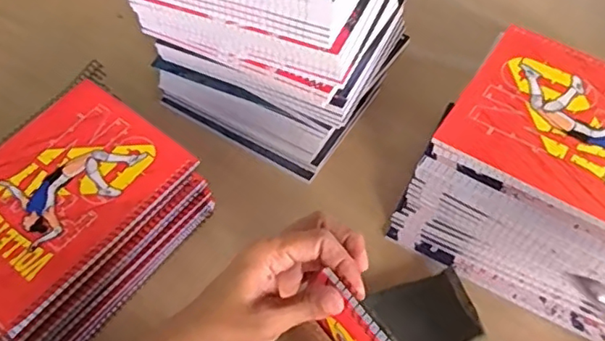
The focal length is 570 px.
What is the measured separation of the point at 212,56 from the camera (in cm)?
51.7

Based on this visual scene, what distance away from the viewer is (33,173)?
0.477 meters

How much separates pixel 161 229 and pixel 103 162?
0.077 m

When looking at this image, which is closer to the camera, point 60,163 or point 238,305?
point 238,305

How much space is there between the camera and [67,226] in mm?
449

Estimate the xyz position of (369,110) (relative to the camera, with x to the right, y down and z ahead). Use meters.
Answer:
(0.075, -0.068, 0.665)

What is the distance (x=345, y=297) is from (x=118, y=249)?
0.208 meters

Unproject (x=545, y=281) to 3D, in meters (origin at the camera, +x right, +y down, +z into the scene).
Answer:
(0.207, 0.096, 0.509)

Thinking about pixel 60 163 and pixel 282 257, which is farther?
pixel 60 163

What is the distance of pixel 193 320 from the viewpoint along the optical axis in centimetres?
35.3

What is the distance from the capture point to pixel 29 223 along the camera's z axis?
44.8 cm

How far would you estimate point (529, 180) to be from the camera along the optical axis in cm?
44.1

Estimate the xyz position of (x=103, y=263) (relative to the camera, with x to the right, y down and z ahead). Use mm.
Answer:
(-160, 74, 448)

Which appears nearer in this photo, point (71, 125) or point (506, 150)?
point (506, 150)

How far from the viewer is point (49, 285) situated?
0.421m

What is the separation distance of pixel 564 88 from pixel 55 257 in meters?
0.427

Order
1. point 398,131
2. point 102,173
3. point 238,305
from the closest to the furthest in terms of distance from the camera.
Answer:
point 238,305 → point 102,173 → point 398,131

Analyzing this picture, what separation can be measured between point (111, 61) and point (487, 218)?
1.632 feet

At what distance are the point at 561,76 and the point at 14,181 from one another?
466 millimetres

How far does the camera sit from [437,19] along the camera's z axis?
2.430 feet

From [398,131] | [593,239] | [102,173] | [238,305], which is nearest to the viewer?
[238,305]

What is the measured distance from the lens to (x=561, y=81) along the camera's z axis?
1.593 feet

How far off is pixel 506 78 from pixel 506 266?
0.164 meters
